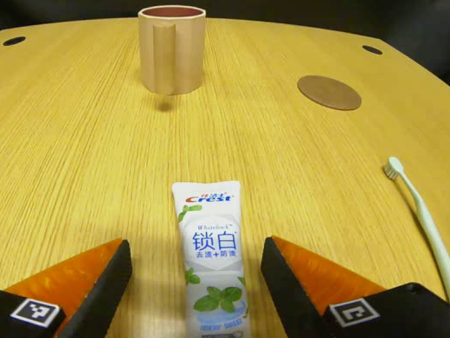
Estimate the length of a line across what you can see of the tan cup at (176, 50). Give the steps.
Physical size ≈ 7.0 cm
Edges: (138, 50), (203, 50)
Size in the image = 203 − 138 = 65 px
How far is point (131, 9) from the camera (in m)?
0.614
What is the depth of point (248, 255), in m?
0.162
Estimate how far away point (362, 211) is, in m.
0.191
